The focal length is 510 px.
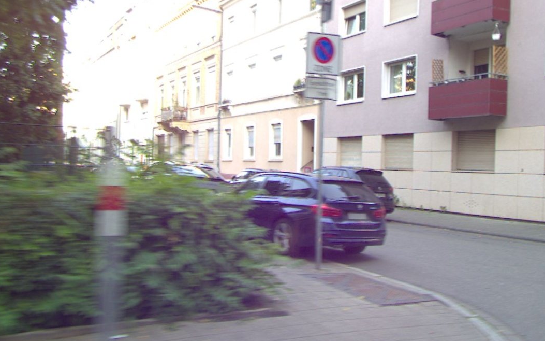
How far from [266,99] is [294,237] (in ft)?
66.2

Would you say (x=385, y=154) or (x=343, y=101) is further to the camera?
(x=343, y=101)

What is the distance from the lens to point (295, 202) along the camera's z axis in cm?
837

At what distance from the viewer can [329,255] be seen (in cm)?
920

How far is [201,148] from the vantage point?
115 feet

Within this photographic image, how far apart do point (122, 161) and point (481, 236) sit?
1166 cm

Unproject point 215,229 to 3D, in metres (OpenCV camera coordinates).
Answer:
(-0.57, 0.55, 4.97)

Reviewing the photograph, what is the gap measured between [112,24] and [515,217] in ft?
52.4

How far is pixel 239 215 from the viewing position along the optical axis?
5512mm

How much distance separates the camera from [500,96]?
52.6 ft

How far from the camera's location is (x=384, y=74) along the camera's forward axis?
2075cm

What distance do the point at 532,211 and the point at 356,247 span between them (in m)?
8.30

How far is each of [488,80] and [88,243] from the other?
14.5m

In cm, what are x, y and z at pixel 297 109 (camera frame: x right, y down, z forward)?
(122, -290, 2546)

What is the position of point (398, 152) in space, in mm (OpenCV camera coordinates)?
(4868, -673, 19991)

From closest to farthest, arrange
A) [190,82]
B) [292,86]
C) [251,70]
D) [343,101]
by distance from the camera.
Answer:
1. [343,101]
2. [292,86]
3. [251,70]
4. [190,82]

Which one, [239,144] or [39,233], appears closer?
[39,233]

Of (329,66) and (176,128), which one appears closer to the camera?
(329,66)

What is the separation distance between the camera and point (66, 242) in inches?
162

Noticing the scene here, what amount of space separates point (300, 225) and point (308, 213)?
33 cm

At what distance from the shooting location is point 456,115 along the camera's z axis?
17586 millimetres

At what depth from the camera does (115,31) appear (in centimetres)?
215

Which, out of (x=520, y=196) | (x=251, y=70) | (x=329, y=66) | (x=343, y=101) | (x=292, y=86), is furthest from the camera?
(x=251, y=70)
